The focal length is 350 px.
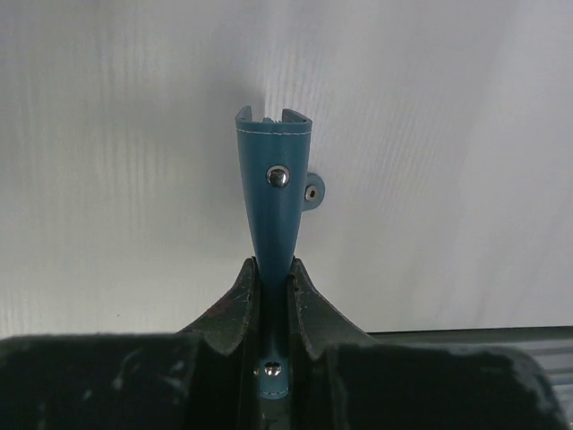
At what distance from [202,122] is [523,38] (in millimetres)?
201

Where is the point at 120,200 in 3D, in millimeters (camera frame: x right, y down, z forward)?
(-93, -10, 197)

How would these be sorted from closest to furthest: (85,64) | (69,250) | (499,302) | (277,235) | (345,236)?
1. (277,235)
2. (85,64)
3. (69,250)
4. (345,236)
5. (499,302)

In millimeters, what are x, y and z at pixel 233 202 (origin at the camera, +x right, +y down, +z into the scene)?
(-32, -10, 213)

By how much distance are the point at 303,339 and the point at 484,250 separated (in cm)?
26.5

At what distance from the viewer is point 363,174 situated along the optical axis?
22.6cm

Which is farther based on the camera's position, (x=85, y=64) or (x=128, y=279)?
(x=128, y=279)

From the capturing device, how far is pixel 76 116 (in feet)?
0.571

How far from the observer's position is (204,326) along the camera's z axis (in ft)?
0.257

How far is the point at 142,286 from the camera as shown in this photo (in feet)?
0.730

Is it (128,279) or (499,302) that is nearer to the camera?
(128,279)

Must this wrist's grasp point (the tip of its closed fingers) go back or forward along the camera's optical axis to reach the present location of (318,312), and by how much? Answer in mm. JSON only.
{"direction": "back", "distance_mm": 60}

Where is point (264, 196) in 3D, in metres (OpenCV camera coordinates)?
(-0.007, -0.006, 0.105)

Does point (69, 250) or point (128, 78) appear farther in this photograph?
point (69, 250)

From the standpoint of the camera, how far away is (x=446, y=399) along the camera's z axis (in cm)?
3.0

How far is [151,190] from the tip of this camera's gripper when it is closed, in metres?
0.095

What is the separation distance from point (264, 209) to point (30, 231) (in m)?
0.159

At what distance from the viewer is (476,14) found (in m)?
0.201

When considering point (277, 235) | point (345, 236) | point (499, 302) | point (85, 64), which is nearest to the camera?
point (277, 235)

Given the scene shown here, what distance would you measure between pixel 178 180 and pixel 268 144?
11.6cm

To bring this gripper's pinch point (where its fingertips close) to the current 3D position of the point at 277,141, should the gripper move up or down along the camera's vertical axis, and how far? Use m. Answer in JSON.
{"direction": "up", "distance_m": 0.042}

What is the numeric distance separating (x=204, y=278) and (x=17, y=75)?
0.145 m

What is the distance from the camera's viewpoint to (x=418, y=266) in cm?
27.1

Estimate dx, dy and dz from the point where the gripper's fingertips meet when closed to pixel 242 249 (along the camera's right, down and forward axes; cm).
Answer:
(-2.5, 0.0, 8.0)

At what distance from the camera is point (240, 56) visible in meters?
0.181

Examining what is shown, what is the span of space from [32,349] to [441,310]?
317mm

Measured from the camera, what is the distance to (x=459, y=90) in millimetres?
218
